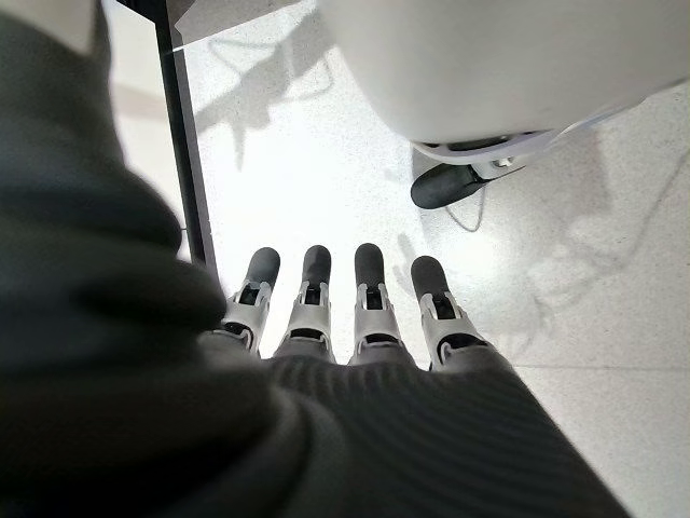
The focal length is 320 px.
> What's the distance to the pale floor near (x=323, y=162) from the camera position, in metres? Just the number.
0.602
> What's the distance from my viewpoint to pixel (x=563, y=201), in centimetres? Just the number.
47.8
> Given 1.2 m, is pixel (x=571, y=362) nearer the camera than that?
yes
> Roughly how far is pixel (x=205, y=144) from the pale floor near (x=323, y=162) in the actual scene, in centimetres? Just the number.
26.1
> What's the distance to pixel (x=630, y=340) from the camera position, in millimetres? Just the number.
468
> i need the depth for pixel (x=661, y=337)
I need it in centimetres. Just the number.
45.1
